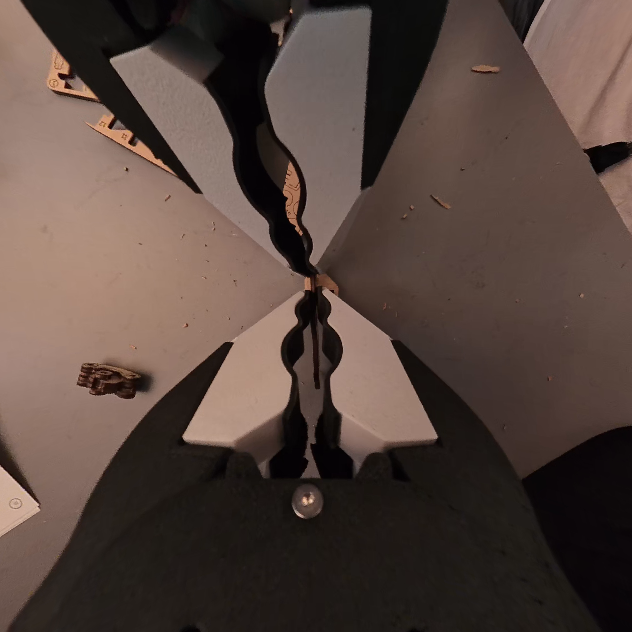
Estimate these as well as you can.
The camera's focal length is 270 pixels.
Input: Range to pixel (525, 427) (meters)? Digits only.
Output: 0.16
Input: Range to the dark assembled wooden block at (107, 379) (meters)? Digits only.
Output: 0.14
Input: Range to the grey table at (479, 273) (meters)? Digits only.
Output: 0.16
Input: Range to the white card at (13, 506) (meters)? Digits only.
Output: 0.15
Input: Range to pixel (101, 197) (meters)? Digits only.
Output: 0.16
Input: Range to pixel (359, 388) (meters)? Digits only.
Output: 0.08
